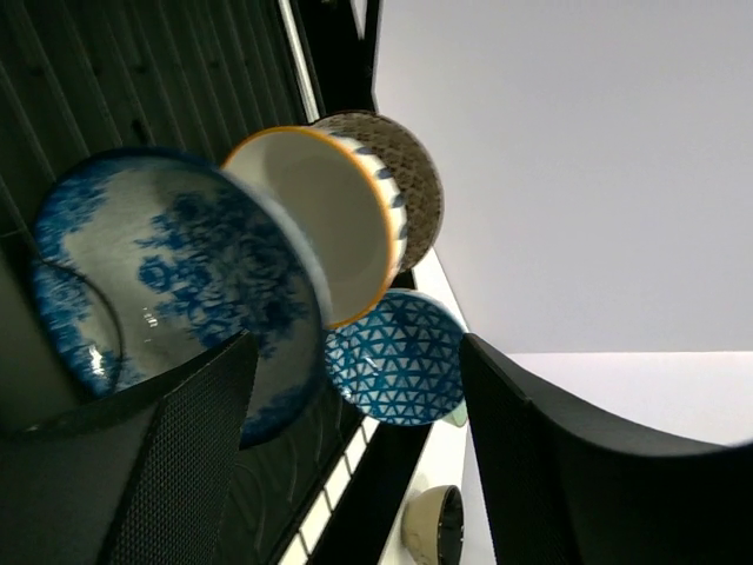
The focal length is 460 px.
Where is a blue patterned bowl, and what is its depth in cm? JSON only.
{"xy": [200, 259], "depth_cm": 20.0}
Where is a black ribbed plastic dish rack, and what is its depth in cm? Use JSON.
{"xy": [102, 75], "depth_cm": 23.0}
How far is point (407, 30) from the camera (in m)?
0.504
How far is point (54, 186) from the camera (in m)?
0.156
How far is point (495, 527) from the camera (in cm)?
10.6
